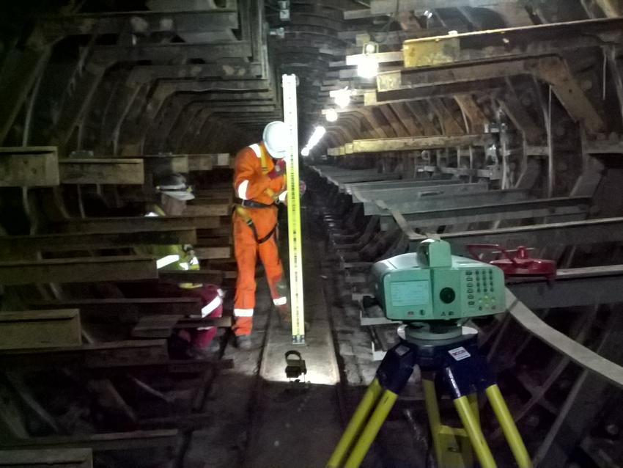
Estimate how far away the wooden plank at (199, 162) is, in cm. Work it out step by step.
Edges: (187, 164), (214, 162)
True size ≈ 21.6 cm
Size in the image = sqrt((214 - 187)^2 + (164 - 162)^2) = 27 px
Focal length ≈ 610 px
Distance = focal length * true size / size in the image = 610 * 21.6 / 27 = 488.0 cm
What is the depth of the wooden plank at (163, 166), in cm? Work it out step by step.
Edges: (144, 166), (188, 162)
True size ≈ 31.6 cm
Size in the image = sqrt((188 - 144)^2 + (166 - 162)^2) = 44 px
Distance = focal length * true size / size in the image = 610 * 31.6 / 44 = 438.1 cm
